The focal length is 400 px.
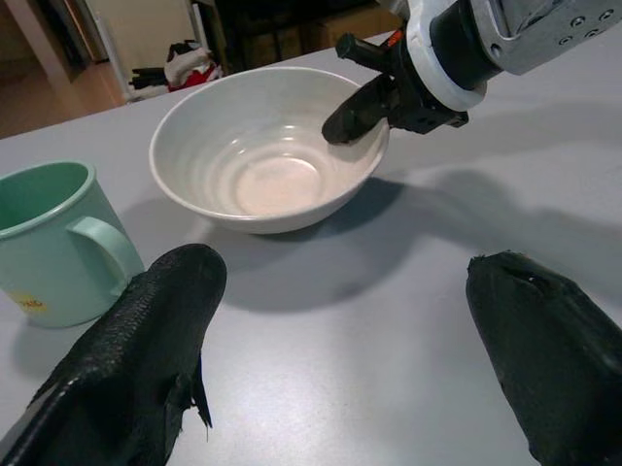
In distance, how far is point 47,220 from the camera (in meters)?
0.21

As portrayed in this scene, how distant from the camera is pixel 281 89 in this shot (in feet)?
1.12

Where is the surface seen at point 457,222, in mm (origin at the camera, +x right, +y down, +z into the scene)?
(102, -9, 284)

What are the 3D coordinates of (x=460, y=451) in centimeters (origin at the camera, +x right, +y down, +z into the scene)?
(6.5, 9.6, 17.5)

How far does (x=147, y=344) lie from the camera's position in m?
0.06

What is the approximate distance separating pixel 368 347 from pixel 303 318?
0.04m

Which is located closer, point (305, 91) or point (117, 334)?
point (117, 334)

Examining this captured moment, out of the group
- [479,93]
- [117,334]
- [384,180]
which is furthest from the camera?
[384,180]

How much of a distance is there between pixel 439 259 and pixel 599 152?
0.18 metres

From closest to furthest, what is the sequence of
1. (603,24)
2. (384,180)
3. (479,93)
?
1. (603,24)
2. (479,93)
3. (384,180)

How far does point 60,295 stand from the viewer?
0.23m

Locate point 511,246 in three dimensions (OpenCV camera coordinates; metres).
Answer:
(0.131, 0.007, 0.262)

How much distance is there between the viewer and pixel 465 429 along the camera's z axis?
0.18m

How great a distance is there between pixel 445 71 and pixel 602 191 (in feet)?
0.55

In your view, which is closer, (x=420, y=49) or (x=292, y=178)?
(x=420, y=49)

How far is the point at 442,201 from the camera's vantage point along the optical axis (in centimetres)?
30.3

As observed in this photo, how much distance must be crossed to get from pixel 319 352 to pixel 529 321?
163 millimetres

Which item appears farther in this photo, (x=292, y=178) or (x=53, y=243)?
(x=292, y=178)

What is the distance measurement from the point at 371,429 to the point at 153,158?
219 mm

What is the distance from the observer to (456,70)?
0.21 meters

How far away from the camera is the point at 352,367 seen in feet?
0.71

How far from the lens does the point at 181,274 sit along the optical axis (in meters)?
0.08

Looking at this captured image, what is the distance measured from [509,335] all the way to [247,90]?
31.1cm
